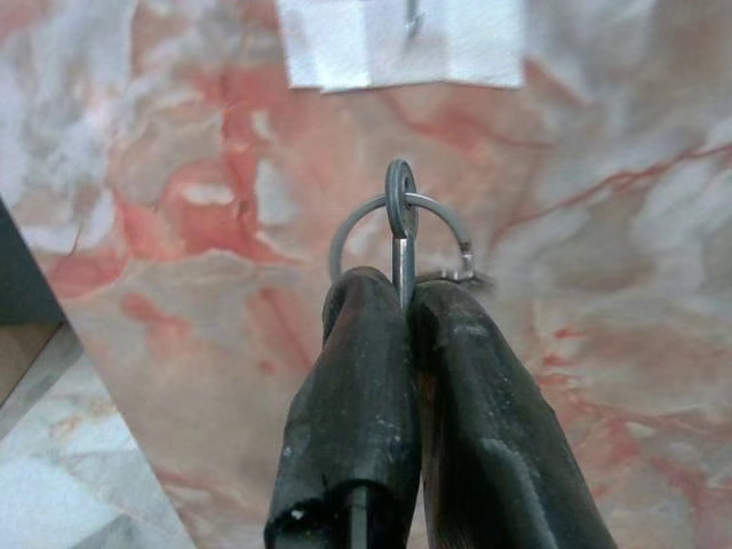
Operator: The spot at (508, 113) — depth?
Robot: 8.0 in
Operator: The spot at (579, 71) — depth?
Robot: 7.7 in
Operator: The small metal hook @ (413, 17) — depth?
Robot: 7.1 in
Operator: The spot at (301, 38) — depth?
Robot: 7.2 in
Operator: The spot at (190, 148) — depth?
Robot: 8.1 in
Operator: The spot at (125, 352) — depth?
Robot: 10.5 in
